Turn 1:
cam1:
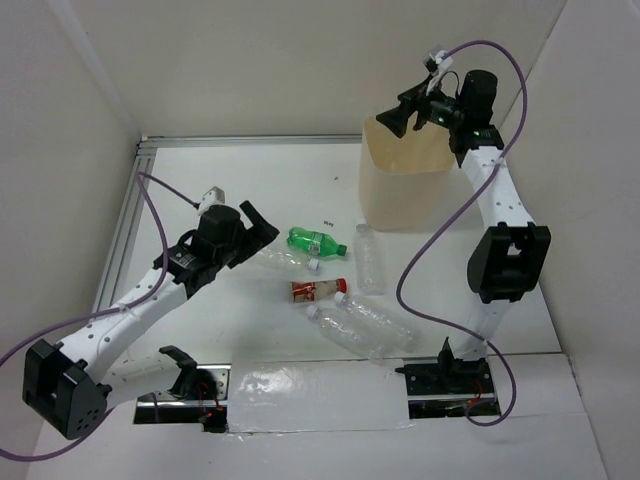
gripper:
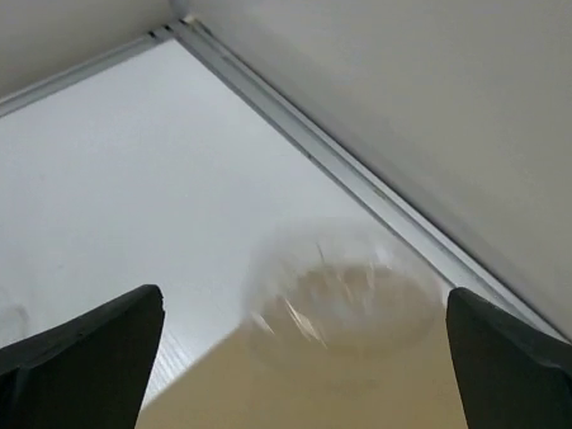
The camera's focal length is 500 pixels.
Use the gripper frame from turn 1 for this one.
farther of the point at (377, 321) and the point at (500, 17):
point at (500, 17)
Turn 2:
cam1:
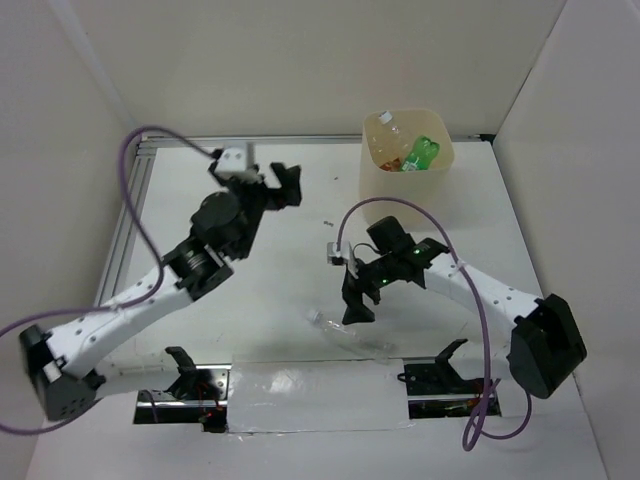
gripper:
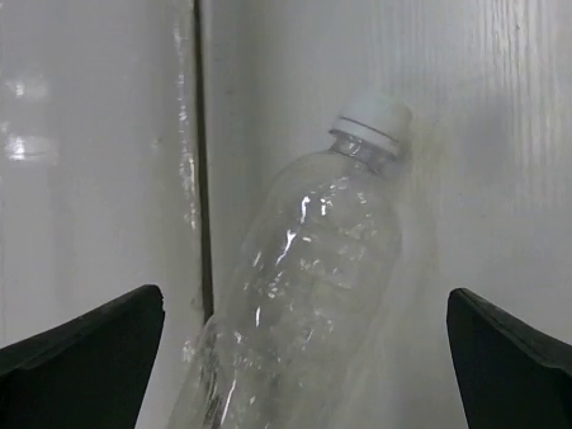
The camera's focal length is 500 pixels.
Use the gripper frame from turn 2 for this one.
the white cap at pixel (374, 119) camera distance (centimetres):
20.7
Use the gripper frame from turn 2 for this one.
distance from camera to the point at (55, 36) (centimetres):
32.1
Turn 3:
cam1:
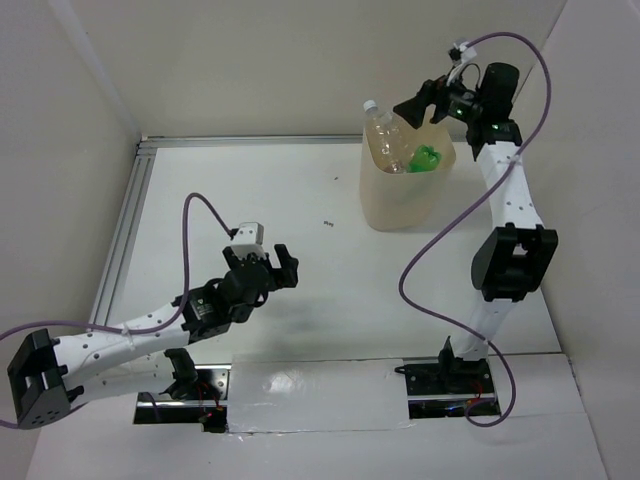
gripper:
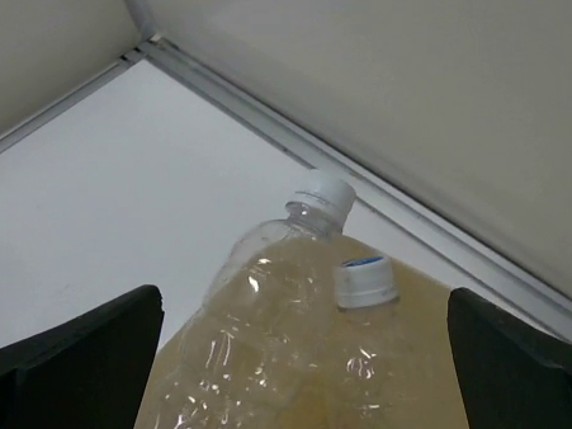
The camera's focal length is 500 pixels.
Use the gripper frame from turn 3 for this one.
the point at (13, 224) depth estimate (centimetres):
70.4
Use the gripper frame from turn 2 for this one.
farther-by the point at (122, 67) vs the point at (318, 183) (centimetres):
8.0
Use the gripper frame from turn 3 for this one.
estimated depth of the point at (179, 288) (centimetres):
58.8
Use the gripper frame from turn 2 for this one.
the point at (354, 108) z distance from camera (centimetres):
21.1
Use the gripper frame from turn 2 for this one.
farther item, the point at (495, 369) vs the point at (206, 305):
point at (206, 305)
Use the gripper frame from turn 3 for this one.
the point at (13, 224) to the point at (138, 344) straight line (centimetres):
66.1
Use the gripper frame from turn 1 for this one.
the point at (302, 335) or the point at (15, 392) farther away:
point at (302, 335)
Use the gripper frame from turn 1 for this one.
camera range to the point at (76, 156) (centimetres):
69.2
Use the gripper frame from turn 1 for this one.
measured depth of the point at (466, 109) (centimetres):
44.2
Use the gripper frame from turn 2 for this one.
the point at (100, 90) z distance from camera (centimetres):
30.6
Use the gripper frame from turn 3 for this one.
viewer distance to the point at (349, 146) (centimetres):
65.1
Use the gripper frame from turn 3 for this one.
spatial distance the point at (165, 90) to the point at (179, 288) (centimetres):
37.4
